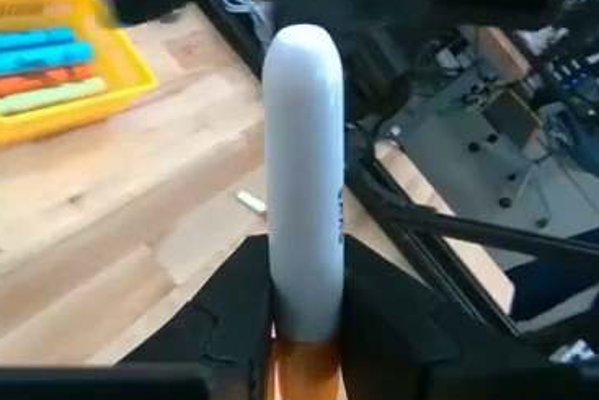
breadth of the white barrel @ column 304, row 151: 0.011 m
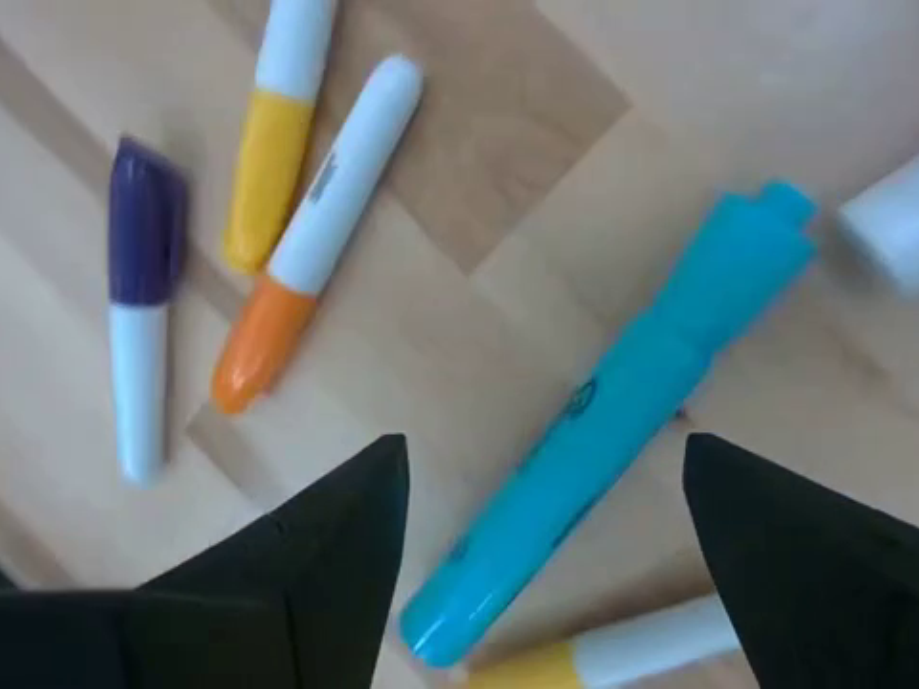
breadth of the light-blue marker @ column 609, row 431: 0.016 m
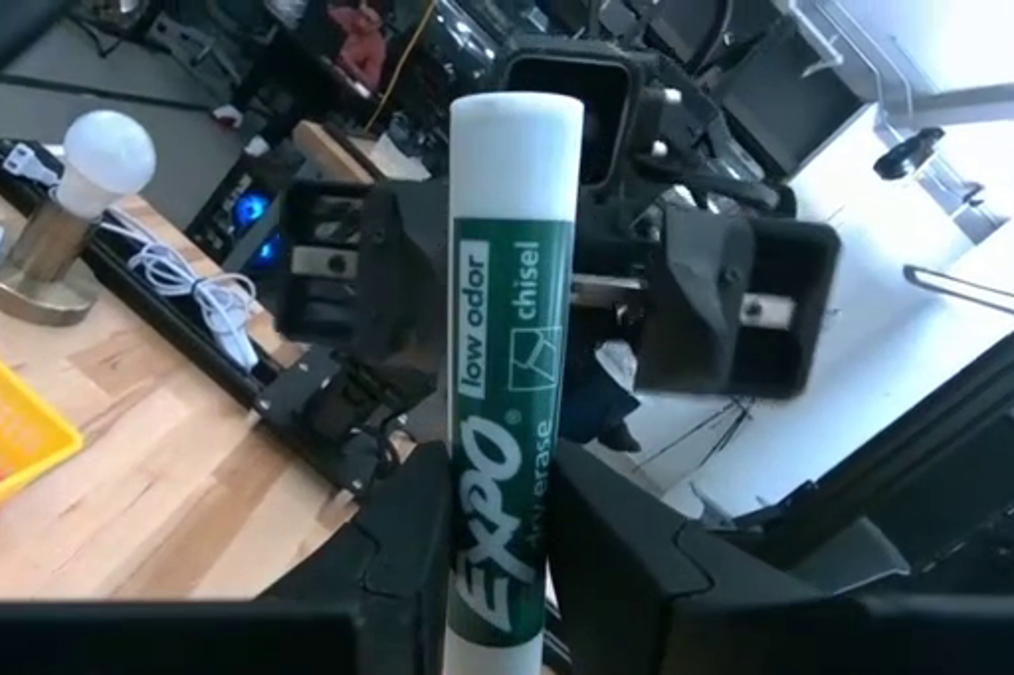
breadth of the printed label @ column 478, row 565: 0.015 m
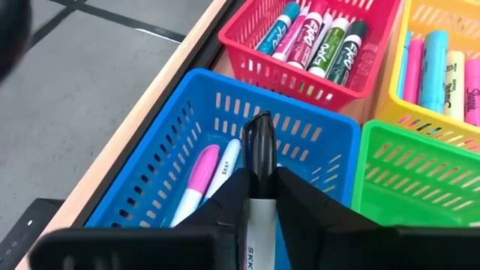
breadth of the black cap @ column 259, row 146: 0.013 m
